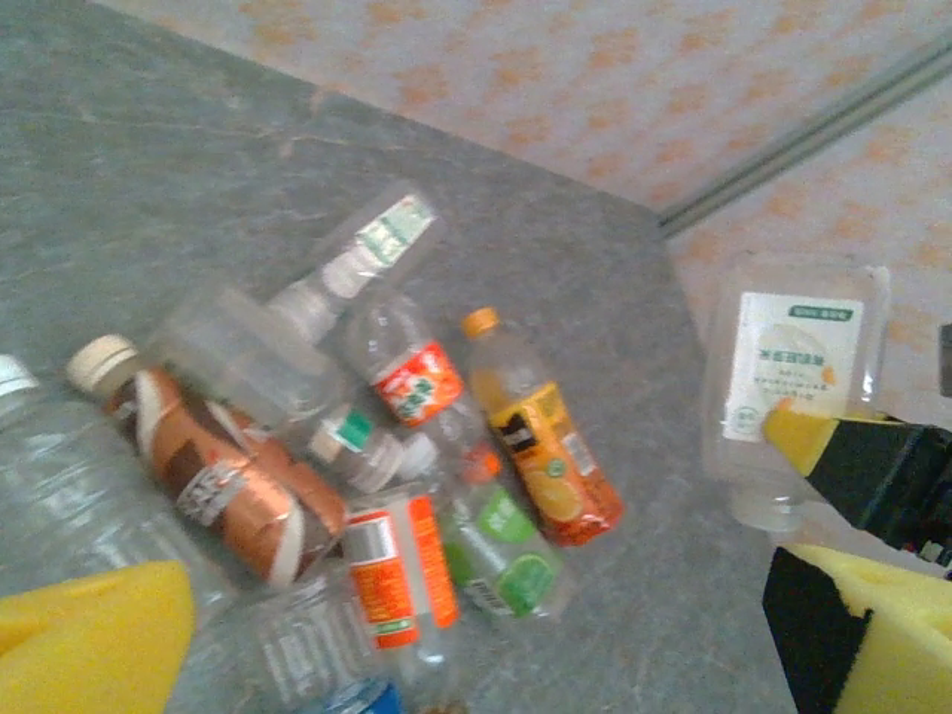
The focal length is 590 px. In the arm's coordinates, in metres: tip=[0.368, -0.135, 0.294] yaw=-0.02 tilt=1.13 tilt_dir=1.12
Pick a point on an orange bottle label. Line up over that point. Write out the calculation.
Orange bottle label: at (570, 490)
Going straight down, the gripper lands at: (103, 647)
Gap right in the picture ≈ 0.282 m
Gap up in the picture ≈ 0.117 m
Picture right, in the arm's axes = (cos(yaw), sin(yaw)) = (cos(-0.02), sin(-0.02)) = (1.000, -0.020)
Picture up, in the arm's axes = (-sin(yaw), cos(yaw)) = (0.020, 1.000)
Move = gap right × picture right + gap up × picture up = 0.282 × (1.000, -0.020) + 0.117 × (0.020, 1.000) = (0.284, 0.111) m
New position = tip + move = (0.368, -0.135) + (0.284, 0.111) = (0.652, -0.024) m
Length of the move = √(0.284² + 0.111²) = 0.305 m
Lined up before the move (within 0.02 m)? 0.305 ≥ 0.02, so no
